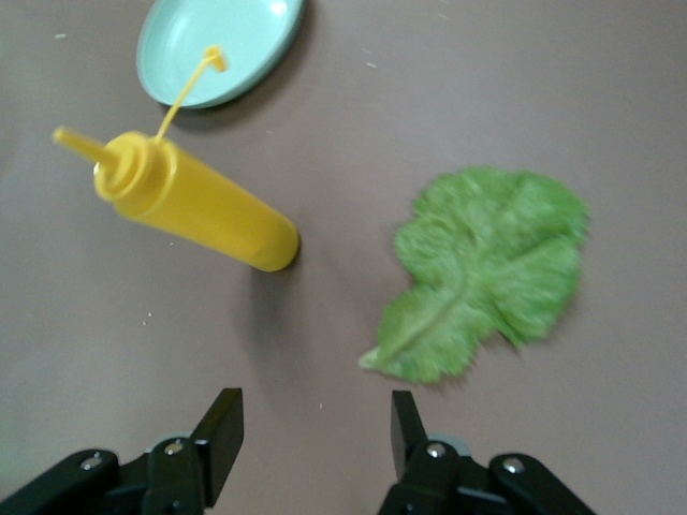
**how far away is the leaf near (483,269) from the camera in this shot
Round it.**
The leaf near (483,269) sits about 27cm away.

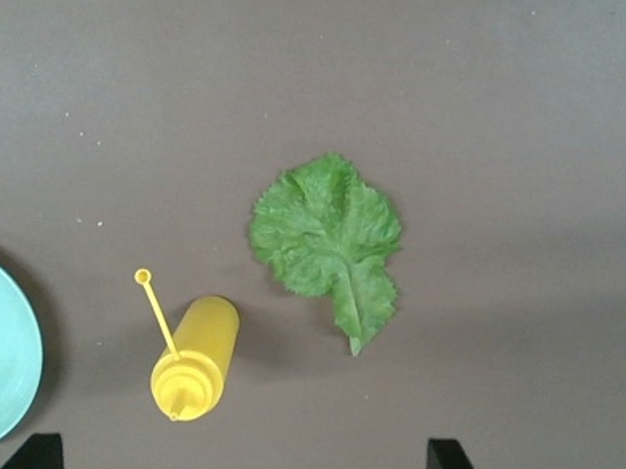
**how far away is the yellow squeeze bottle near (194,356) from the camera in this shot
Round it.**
The yellow squeeze bottle near (194,356) sits about 40cm away.

